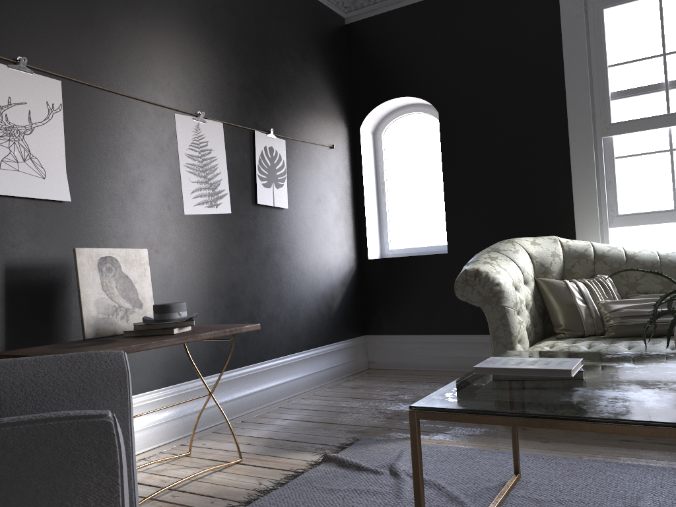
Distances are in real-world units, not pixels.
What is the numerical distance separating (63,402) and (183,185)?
8.77ft

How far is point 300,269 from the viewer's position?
194 inches

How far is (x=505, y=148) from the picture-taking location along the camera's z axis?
16.8ft

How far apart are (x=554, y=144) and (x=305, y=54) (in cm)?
230

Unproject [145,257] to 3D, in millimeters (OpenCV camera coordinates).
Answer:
(-1035, -40, 3148)

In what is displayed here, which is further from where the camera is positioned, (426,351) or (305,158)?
(426,351)

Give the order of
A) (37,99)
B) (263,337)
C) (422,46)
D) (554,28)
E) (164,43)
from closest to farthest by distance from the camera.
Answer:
(37,99) < (164,43) < (263,337) < (554,28) < (422,46)

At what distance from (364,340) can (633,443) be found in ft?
10.2

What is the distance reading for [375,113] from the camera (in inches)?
231

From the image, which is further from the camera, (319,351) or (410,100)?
(410,100)

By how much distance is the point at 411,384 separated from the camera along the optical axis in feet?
16.0

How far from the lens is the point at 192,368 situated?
3.79 metres

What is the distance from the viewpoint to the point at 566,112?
4.87 m

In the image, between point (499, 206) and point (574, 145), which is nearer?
point (574, 145)

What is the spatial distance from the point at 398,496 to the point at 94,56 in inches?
111

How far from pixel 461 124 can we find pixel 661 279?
222cm

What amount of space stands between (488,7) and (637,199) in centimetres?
211

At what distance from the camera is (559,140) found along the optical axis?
490cm

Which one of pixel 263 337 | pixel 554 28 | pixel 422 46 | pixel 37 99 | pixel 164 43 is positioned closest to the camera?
pixel 37 99

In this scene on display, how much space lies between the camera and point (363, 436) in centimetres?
340

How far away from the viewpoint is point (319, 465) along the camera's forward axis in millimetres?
2910

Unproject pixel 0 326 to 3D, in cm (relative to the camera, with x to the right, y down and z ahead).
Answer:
(-158, 29, 275)

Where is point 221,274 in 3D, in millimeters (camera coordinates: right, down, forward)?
(-814, 63, 4087)
